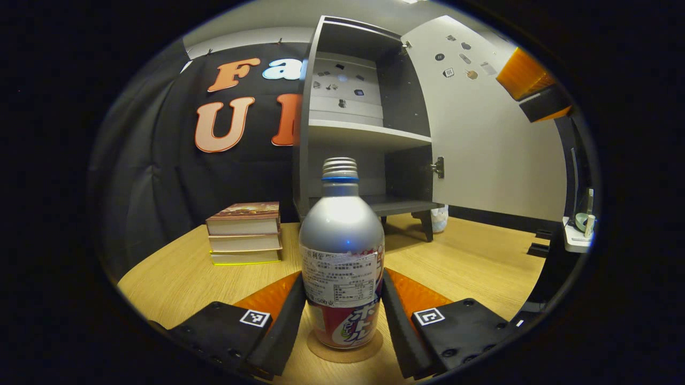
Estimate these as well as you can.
(1) Is the silver bottle at x=342, y=251 or the table at x=471, y=262 the nearer one? Return JSON.
Solution: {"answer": "silver bottle"}
(2) Is the point at x=433, y=224 or the point at x=467, y=102 the nearer one? Return JSON.
Solution: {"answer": "point at x=467, y=102"}
(3) Is the point at x=447, y=186 or the point at x=368, y=254 the nearer one? Return JSON.
Solution: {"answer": "point at x=368, y=254"}
(4) Is the point at x=400, y=170 or the point at x=334, y=316 the nearer one? Return JSON.
Solution: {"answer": "point at x=334, y=316"}
